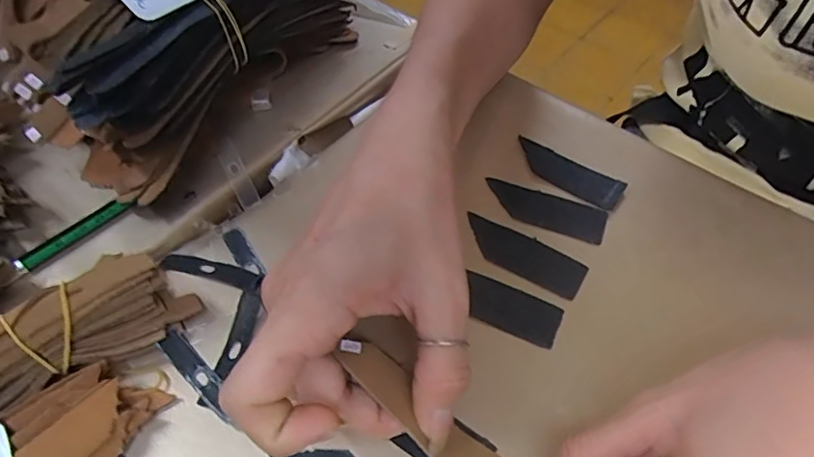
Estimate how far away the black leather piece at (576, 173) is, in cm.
30.7
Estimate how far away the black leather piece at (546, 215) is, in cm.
29.2
